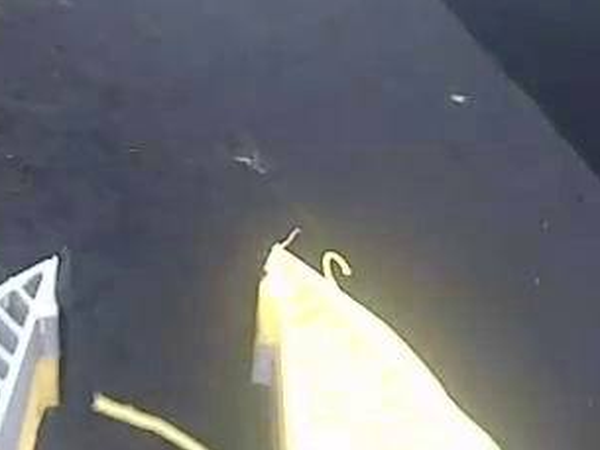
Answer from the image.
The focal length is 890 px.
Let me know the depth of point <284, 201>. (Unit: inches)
Somewhere near 12.7 in.
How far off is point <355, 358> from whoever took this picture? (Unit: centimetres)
Point <355, 358> sits about 11.1 cm away.
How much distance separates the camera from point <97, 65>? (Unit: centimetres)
30.6 cm.
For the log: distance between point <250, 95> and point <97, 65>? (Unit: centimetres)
Approximately 6.5 cm.
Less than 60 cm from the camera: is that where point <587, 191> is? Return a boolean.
True
